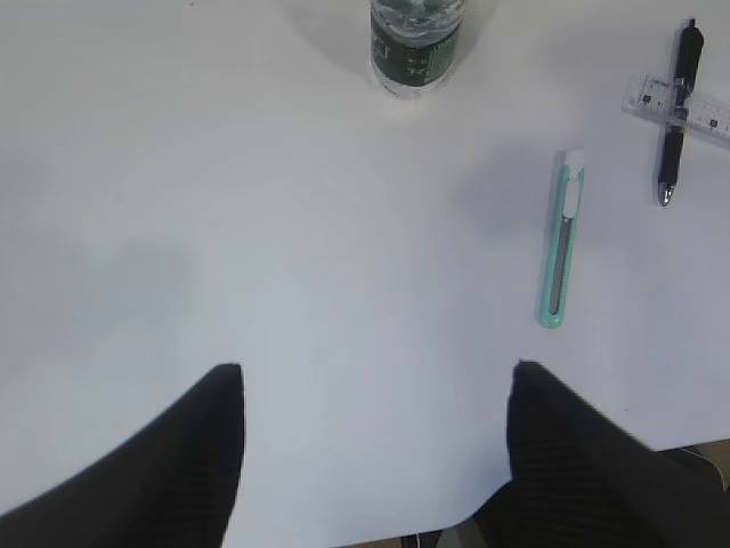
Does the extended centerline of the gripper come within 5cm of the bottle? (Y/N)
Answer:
N
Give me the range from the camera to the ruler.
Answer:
42cm
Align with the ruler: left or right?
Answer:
Right
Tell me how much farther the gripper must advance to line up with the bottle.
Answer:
26cm
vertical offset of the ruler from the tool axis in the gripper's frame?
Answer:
3cm up
